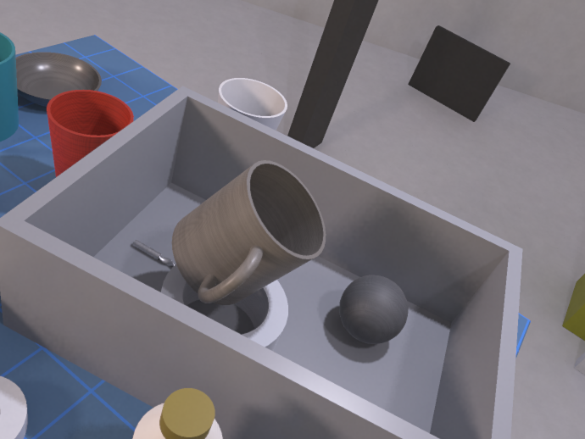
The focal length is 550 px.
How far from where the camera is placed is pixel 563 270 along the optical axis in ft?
7.360

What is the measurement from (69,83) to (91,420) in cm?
46.8

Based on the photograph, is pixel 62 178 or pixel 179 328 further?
pixel 62 178

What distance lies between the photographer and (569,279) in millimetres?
2213

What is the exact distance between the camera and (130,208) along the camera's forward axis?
55.8cm

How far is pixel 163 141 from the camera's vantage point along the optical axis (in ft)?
1.835

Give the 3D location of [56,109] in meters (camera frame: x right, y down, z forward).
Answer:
(-0.222, -0.103, 0.518)

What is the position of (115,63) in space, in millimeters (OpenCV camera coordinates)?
(-255, -224, 794)

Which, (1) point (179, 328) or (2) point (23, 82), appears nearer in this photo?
(1) point (179, 328)

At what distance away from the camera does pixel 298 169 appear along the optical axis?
565mm

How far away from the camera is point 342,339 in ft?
1.786

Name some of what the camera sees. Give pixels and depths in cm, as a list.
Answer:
- mug (243, 235): 40.3 cm
- ball (373, 309): 50.7 cm

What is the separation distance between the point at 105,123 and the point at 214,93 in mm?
1960

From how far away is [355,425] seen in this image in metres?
0.358

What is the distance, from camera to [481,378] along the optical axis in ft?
1.441

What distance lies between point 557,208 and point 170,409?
263.5 centimetres

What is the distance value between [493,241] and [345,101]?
2309mm
